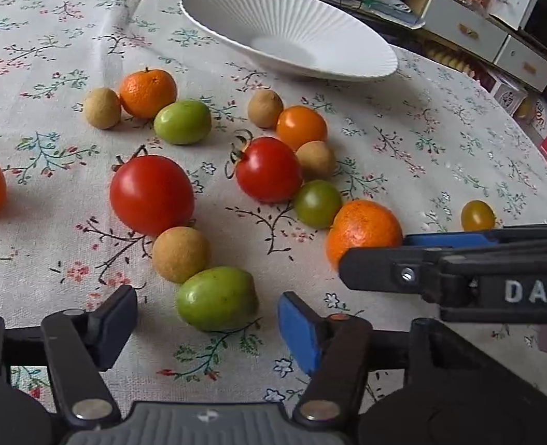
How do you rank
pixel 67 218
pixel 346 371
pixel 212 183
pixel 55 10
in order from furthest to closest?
1. pixel 55 10
2. pixel 212 183
3. pixel 67 218
4. pixel 346 371

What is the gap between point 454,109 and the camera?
44.2 centimetres

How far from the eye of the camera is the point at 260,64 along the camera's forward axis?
0.963 feet

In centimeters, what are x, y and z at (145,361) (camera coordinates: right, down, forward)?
(-5.0, 5.7, 14.3)

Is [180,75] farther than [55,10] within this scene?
No

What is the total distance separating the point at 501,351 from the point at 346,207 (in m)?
0.143

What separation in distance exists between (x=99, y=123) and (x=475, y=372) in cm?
22.5

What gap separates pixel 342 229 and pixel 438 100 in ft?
1.130

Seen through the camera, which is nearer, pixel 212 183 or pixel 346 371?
pixel 346 371

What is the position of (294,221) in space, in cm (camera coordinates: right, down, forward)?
(1.2, 0.0, 22.2)

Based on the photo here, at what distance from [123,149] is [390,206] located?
0.179 meters

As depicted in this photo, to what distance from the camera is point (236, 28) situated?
0.346 meters

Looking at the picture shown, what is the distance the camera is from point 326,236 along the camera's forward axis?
22.3 centimetres

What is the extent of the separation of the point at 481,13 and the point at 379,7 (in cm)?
50.4

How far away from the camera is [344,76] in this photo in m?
0.269

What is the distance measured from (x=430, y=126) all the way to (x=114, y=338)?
36.8cm

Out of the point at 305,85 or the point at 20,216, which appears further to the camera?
the point at 305,85

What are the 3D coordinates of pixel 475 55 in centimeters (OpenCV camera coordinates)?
(90.8, -69.6, 140.4)

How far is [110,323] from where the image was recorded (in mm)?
105

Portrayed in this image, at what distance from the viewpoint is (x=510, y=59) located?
1.436 metres

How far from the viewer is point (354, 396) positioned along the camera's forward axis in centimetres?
6.8

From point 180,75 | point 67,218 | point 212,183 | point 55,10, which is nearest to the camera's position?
point 67,218

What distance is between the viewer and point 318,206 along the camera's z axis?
210 millimetres
